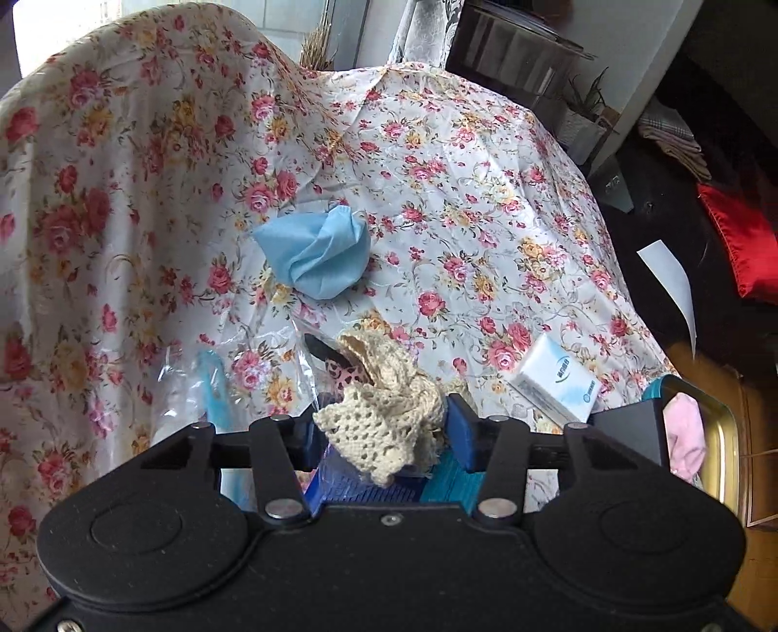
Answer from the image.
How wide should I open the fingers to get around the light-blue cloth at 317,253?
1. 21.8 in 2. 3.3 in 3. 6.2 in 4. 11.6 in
2
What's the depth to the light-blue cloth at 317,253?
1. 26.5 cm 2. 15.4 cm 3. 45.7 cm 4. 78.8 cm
1
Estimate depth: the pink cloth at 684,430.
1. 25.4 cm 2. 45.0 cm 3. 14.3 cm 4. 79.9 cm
1
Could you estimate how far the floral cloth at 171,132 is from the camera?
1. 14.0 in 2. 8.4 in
2
